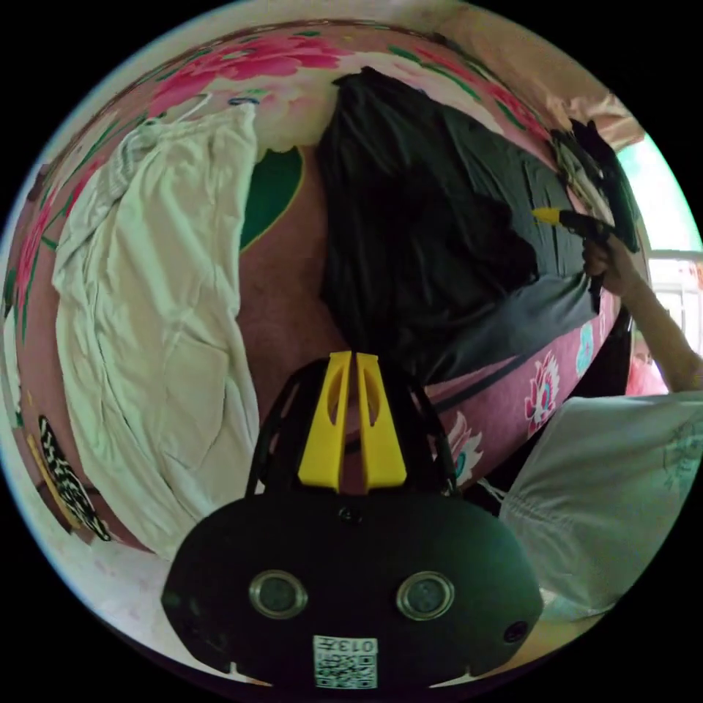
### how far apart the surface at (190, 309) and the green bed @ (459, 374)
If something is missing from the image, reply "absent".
absent

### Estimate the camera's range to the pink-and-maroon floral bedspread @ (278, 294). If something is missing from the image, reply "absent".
approximately 0.170 m

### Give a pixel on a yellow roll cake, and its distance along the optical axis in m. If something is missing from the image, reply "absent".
absent

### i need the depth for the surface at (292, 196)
approximately 0.162 m

